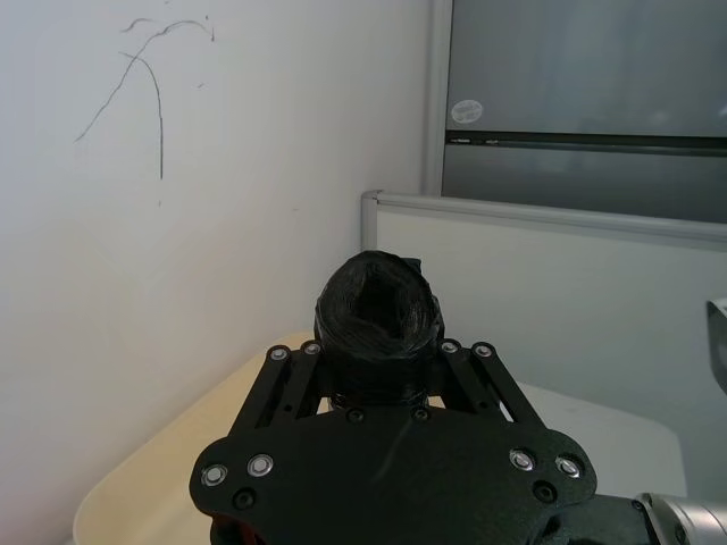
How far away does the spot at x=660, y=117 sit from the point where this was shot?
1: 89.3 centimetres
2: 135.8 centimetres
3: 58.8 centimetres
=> 1
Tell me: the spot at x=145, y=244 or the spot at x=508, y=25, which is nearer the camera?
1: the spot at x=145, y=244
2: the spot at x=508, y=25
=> 1
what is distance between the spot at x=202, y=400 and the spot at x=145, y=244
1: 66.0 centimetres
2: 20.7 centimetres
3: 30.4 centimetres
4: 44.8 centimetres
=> 2
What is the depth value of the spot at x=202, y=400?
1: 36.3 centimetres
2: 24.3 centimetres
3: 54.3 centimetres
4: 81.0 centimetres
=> 3
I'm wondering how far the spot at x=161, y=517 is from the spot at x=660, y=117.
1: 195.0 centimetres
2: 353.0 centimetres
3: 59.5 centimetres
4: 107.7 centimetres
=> 4
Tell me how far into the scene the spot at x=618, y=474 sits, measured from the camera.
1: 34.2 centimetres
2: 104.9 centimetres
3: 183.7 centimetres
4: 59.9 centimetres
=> 4
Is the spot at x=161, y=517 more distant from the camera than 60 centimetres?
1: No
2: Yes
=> 1
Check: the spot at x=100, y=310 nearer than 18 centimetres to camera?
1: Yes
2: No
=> 2
